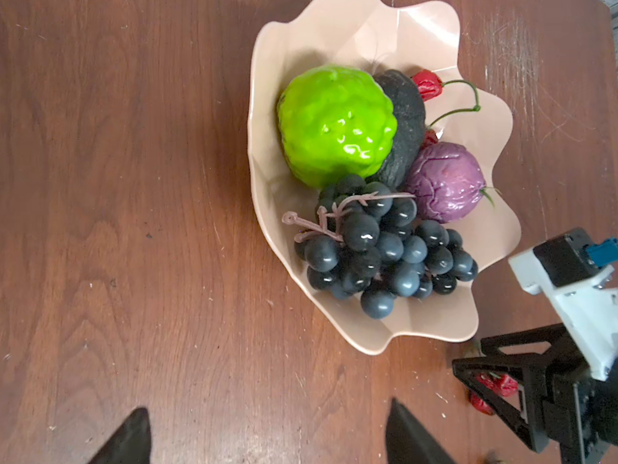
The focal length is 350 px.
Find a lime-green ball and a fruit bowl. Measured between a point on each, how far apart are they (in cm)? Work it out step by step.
Lime-green ball: at (336, 108), depth ≈ 21.7 cm
Fruit bowl: at (346, 30), depth ≈ 28.0 cm
Gap in the image plane ≈ 8.0 cm
Depth gap = 28.0 - 21.7 = 6.3 cm
Straight-line distance = √(gap in the image plane² + depth gap²) = √(8.0² + 6.3²) = 10.2 cm
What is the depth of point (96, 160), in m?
0.219
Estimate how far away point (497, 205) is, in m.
0.309
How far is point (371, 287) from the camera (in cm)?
20.8
